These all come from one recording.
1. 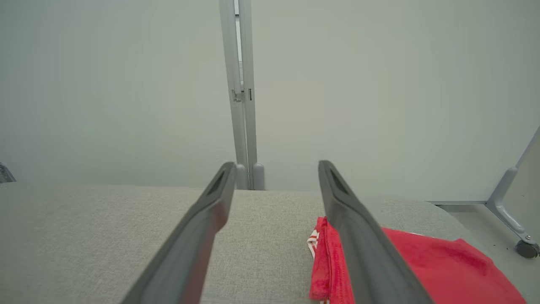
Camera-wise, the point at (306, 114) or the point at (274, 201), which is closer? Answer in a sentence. The point at (274, 201) is nearer.
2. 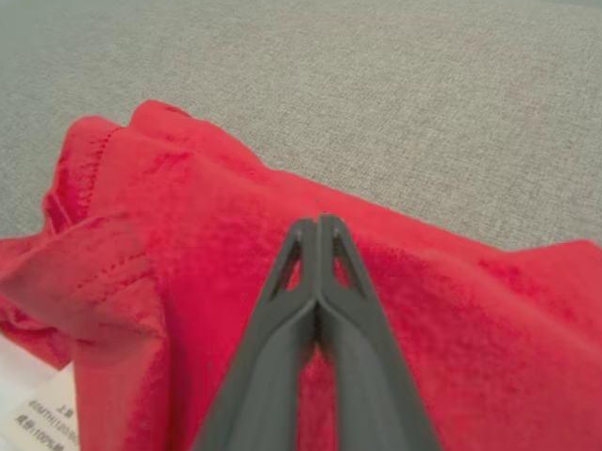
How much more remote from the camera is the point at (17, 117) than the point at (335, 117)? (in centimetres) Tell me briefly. Estimated 5.2cm.
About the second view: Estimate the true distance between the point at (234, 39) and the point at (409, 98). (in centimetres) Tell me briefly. About 13.5cm, straight-line.
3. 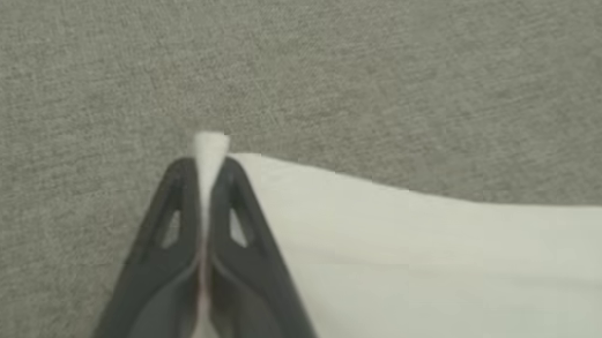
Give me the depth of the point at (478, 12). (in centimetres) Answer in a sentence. Its depth is about 14.8cm.
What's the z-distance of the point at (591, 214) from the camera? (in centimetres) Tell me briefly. Approximately 12.8cm.
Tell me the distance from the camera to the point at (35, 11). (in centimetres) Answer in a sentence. I'd say 12.9cm.
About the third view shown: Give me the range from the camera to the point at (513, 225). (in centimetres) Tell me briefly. Close to 12.4cm.
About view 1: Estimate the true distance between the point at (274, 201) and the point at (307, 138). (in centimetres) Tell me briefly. ~29.1cm
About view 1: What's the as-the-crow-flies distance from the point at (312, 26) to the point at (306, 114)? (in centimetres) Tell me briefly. Best guess: 22.0cm.
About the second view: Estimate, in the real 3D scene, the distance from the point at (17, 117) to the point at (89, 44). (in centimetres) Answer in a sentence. That's roughly 8.9cm.
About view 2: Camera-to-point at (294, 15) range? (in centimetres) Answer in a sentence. It's 31.4cm away.
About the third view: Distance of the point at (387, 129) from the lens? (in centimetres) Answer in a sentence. The depth is 12.8cm.
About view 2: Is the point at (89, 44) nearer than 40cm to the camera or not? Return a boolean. True
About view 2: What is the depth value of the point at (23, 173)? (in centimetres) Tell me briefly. About 24.2cm.
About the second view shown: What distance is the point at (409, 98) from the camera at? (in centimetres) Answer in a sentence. Its depth is about 23.0cm.
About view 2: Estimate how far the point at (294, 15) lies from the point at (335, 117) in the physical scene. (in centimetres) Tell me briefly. About 13.0cm apart.
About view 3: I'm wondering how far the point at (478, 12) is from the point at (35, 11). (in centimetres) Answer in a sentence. I get 10.9cm.
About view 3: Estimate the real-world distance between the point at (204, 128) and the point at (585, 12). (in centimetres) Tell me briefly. Roughly 10.1cm in a straight line.
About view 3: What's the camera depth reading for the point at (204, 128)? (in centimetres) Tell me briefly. 12.0cm from the camera.
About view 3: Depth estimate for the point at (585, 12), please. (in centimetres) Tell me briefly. Looks like 15.4cm.
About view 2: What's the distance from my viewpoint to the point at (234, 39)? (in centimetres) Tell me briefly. 29.9cm.
